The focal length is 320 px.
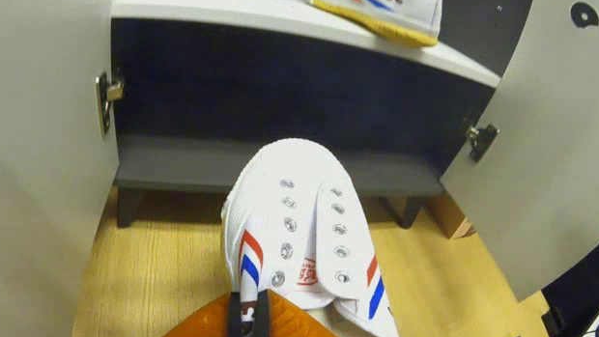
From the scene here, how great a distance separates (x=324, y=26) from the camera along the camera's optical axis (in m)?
0.246

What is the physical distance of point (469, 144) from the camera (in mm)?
415

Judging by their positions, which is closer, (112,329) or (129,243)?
(112,329)

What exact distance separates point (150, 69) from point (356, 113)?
37.7 cm

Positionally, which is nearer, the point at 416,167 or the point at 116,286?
the point at 116,286

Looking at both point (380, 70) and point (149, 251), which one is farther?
point (380, 70)

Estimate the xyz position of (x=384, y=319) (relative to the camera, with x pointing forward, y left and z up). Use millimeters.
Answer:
(133, -45, -84)

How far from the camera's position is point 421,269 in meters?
0.446

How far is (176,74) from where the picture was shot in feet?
1.579

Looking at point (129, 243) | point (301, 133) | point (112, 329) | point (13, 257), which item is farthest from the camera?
point (301, 133)

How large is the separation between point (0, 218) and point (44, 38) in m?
0.107

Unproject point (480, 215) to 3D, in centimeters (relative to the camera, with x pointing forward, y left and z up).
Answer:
(39.2, -26.7, -7.9)

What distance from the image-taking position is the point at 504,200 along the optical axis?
358mm

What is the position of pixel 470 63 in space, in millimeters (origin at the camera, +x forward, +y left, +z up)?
(351, -237, 154)

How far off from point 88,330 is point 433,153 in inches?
22.77

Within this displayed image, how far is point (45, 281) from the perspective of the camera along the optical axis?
0.425 feet

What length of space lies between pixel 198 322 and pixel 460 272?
500 mm

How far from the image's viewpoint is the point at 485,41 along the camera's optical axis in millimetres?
374

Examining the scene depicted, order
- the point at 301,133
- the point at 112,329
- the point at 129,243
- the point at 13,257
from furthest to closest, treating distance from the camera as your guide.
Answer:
the point at 301,133 → the point at 129,243 → the point at 112,329 → the point at 13,257

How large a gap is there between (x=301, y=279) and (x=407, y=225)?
1.340ft

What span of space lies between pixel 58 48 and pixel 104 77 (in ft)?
0.290

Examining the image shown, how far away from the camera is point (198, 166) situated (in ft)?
1.098

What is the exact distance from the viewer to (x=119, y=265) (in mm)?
312
